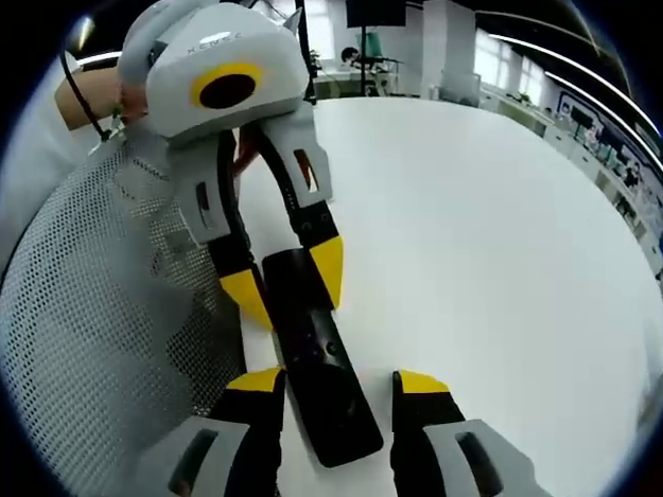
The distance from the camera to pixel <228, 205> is 12.7 cm.
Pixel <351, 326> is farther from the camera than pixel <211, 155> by 5.3 cm.
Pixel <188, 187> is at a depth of 10.9 cm.
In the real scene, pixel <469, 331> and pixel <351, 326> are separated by 9.8 cm, point to point.
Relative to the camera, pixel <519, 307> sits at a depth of 15.3 cm.
